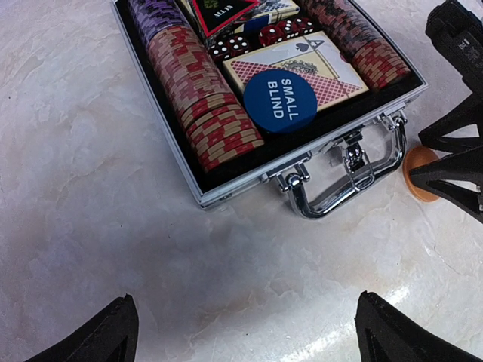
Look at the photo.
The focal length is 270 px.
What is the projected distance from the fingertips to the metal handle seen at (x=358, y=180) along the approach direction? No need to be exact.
0.09 meters
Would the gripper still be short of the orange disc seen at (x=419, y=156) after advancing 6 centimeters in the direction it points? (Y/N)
Y
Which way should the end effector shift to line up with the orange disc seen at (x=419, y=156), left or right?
Right
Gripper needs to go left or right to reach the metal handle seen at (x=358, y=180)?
Right
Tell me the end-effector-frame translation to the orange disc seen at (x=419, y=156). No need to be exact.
Right by 0.15 meters; up by 0.02 meters; forward by 0.12 meters
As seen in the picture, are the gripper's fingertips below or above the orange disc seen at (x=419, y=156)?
Below
